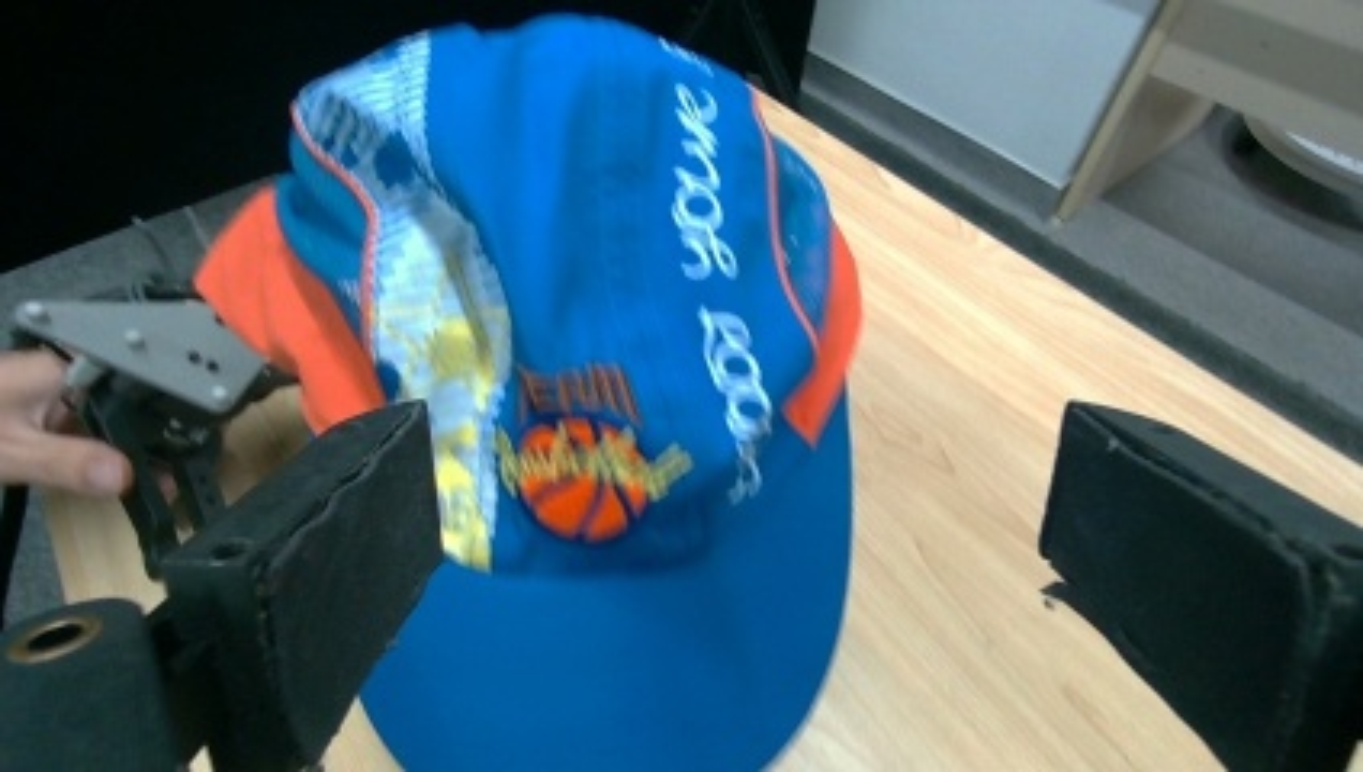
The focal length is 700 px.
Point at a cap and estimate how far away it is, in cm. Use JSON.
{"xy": [644, 387], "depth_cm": 15.6}
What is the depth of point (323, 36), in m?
1.29
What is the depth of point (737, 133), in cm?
17.5
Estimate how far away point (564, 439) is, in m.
0.15
